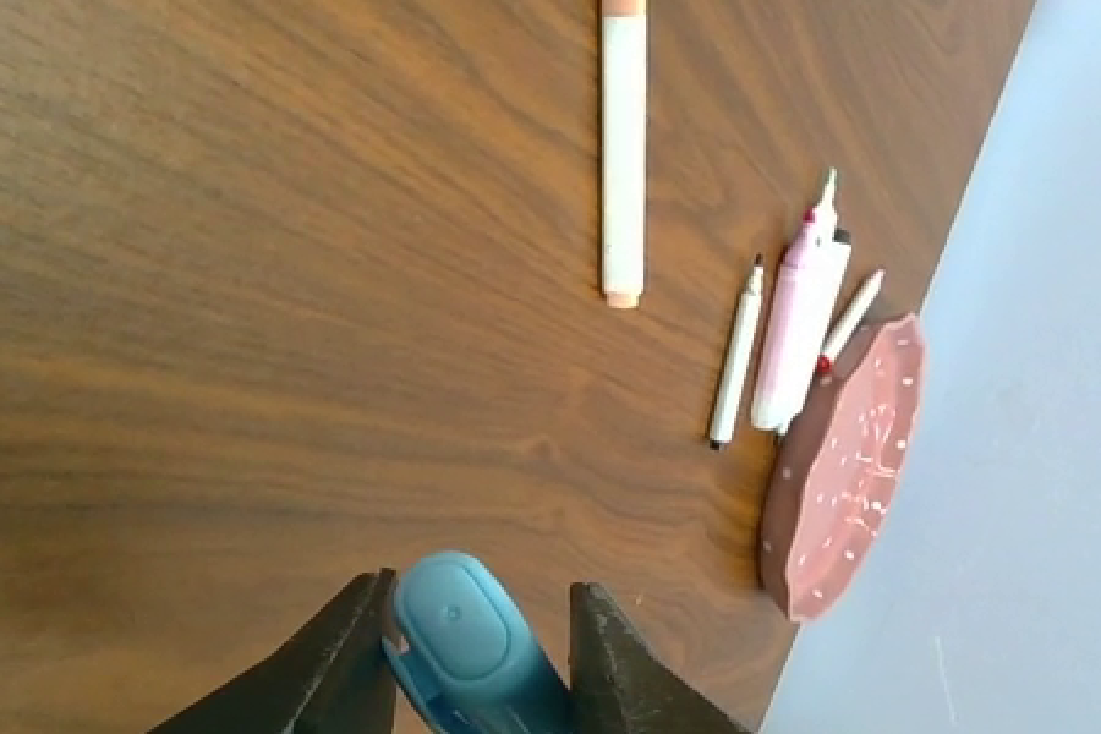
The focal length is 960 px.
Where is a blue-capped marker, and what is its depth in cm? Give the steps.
Pixel: (478, 678)
Endpoints: (433, 731), (545, 656)
Size in pixels = sqrt((545 - 433)^2 + (731 - 656)^2) = 135 px
True size: about 1.9 cm
Depth = focal length * true size / size in pixels = 960 * 1.9 / 135 = 13.5 cm
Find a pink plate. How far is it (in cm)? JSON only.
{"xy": [837, 512], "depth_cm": 60.0}
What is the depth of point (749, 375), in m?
0.450
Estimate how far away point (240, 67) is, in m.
0.191
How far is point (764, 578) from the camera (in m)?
0.547
